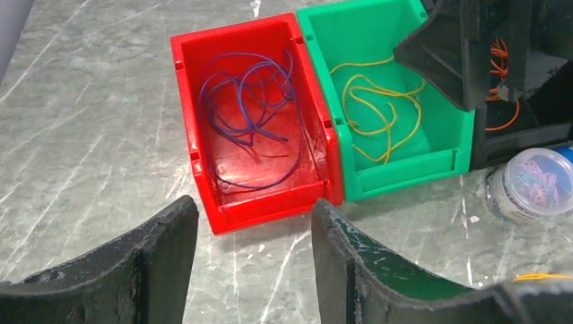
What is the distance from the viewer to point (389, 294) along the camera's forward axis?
0.202 feet

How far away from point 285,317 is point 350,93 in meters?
0.235

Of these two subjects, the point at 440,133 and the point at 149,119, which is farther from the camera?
the point at 149,119

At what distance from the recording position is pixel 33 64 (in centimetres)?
44.2

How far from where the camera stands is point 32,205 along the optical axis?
383 millimetres

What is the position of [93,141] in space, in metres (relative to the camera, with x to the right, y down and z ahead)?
(-0.203, -0.021, 0.409)

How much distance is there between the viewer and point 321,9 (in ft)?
1.235

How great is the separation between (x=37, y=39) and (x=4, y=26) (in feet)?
0.152

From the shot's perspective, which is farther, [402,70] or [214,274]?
[402,70]

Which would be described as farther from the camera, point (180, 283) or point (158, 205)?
point (158, 205)

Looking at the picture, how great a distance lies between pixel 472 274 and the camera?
371 millimetres

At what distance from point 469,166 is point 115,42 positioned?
1.327ft

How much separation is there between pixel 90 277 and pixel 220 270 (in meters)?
0.305

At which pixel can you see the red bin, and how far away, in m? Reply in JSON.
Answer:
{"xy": [268, 200], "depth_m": 0.344}

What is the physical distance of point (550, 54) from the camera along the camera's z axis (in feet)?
0.682

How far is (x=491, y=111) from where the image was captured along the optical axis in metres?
0.428

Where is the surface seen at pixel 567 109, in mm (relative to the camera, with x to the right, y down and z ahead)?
(269, -51, 389)

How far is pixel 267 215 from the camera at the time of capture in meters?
0.351
